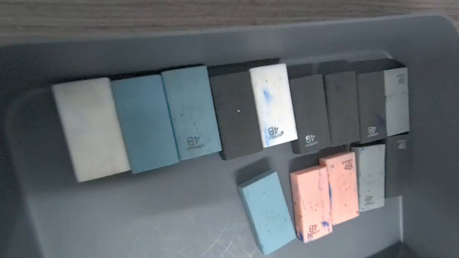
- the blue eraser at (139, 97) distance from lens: 128 millimetres
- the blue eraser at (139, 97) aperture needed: 24 millimetres
